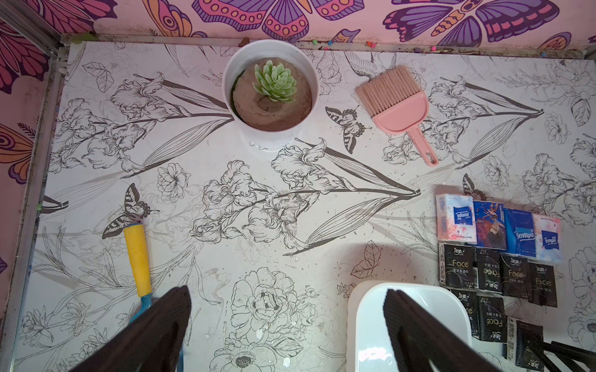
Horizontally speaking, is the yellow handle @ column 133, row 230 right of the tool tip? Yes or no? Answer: no
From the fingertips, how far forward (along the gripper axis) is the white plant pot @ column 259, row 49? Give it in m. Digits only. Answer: 0.283
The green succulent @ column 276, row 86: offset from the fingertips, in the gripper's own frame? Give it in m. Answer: left: 0.018, up: 0.070, forward: 0.231
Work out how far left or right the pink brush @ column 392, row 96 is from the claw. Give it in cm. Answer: right: 19.9
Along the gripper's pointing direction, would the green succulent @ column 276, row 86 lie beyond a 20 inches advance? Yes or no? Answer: no
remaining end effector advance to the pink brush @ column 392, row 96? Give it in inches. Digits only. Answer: 14.7
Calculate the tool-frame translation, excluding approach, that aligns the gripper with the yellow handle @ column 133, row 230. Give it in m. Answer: left: 0.239, down: 0.118
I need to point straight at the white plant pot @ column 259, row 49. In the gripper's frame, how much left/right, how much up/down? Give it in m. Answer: left: 0.043, up: 0.112
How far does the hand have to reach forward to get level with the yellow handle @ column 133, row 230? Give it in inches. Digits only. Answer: 7.6
